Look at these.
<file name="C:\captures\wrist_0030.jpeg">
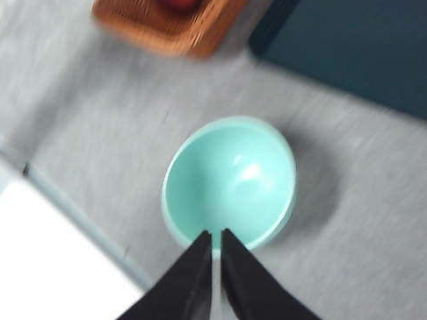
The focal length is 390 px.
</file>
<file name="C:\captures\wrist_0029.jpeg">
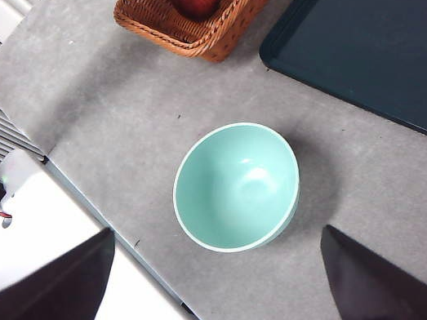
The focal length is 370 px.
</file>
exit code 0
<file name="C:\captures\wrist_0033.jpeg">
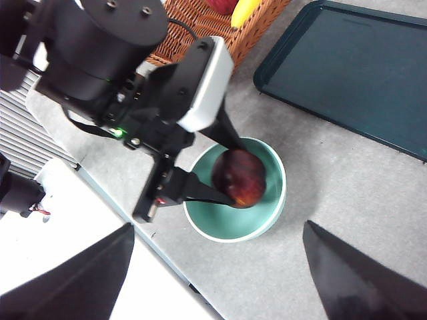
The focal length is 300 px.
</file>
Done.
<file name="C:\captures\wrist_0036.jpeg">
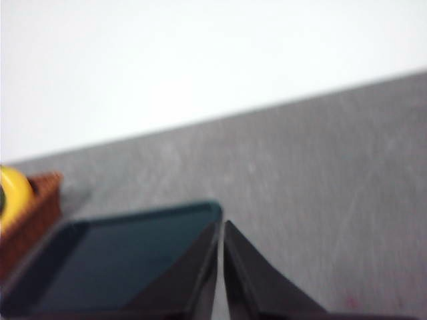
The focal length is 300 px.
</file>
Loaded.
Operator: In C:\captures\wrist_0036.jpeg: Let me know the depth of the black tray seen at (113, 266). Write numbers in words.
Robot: Thirty-seven centimetres
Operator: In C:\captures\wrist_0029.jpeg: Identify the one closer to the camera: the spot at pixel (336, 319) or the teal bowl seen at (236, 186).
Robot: The spot at pixel (336, 319)
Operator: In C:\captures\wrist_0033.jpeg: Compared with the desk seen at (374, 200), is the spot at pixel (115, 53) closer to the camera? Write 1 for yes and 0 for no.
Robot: 1
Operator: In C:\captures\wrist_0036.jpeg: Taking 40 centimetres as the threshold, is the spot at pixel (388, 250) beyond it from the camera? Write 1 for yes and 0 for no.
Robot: 0
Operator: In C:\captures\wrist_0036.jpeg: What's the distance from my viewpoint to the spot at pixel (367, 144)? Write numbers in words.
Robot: Forty-six centimetres
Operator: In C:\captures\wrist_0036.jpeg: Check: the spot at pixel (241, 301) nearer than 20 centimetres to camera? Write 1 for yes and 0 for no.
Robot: 1
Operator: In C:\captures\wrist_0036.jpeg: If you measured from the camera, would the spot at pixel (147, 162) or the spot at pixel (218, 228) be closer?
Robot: The spot at pixel (218, 228)
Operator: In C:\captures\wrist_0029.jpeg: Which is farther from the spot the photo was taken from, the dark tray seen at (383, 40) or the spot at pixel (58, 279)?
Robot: The dark tray seen at (383, 40)
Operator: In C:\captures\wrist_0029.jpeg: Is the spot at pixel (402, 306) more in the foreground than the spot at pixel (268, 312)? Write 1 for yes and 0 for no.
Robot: 1
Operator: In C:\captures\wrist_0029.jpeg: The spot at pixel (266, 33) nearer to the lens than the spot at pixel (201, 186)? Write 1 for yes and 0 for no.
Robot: 0
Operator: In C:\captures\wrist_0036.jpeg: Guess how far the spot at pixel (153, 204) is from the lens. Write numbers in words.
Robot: Forty-seven centimetres
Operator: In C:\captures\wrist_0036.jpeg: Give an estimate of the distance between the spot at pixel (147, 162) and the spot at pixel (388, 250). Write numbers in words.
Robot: Forty-seven centimetres
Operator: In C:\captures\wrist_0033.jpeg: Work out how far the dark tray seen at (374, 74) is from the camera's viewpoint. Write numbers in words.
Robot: Thirty-six centimetres
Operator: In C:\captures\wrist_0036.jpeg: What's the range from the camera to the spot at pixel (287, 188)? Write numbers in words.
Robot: Forty-two centimetres
